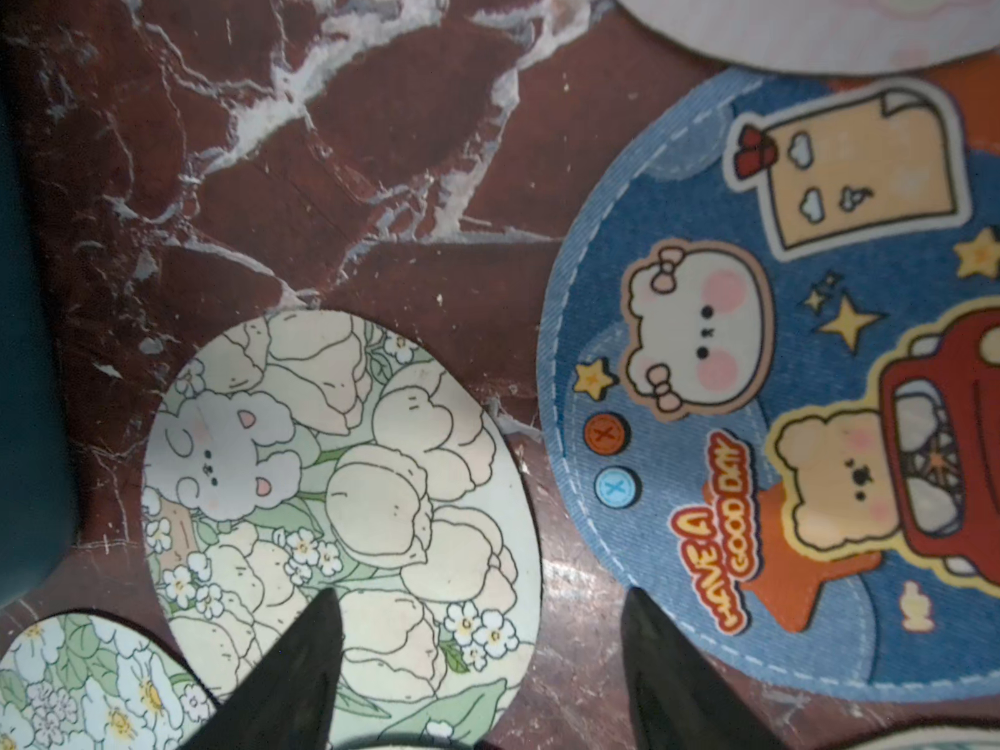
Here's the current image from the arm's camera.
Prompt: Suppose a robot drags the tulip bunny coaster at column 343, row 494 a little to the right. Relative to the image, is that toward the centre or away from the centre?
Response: toward the centre

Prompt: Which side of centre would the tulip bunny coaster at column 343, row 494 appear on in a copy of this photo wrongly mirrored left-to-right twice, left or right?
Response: left

